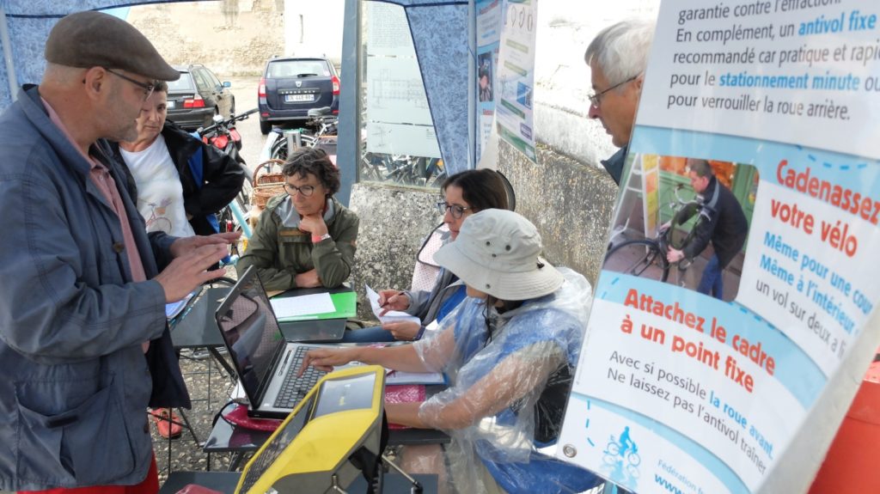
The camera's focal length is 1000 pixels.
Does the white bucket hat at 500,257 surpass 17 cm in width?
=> yes
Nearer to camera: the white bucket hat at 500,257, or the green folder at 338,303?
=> The white bucket hat.
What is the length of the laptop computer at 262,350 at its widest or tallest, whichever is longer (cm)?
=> Looks like 35.4 cm.
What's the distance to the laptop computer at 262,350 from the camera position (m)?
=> Approximately 2.587 m.
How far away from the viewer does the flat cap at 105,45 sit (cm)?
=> I'd say 207.6 cm.
